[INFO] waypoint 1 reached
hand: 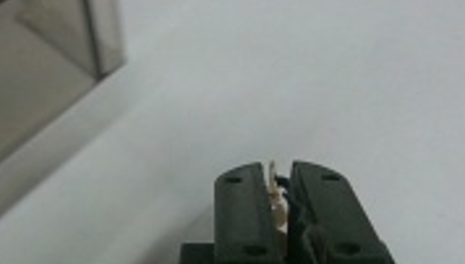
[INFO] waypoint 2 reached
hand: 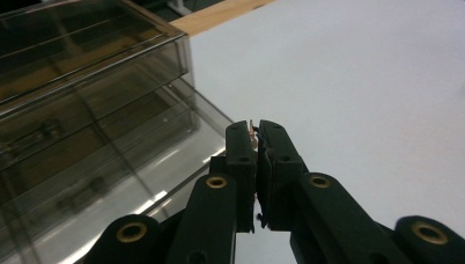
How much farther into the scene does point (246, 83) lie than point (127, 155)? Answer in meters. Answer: 0.096
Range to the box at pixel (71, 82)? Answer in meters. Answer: 0.145
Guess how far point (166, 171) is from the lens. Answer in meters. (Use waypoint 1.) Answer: 0.136
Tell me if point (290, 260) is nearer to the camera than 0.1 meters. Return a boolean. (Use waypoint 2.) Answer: False
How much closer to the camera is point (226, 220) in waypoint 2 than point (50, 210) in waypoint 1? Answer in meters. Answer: 0.072
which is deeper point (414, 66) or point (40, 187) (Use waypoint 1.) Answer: point (414, 66)
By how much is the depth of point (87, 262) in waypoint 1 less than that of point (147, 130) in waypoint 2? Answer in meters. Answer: 0.084
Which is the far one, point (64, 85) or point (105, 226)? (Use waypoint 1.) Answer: point (105, 226)
